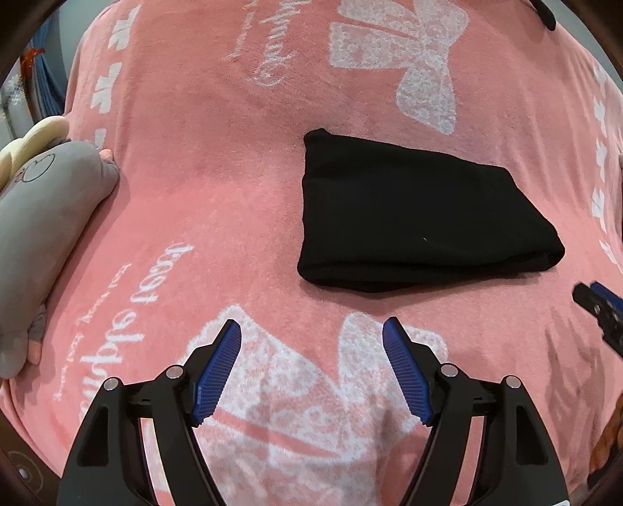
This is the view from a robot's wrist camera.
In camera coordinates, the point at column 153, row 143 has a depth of 317 millimetres.
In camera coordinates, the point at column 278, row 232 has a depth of 273 millimetres.
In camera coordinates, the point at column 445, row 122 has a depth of 279 millimetres.
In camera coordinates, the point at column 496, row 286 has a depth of 200 millimetres.
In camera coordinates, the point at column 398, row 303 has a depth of 222 millimetres.
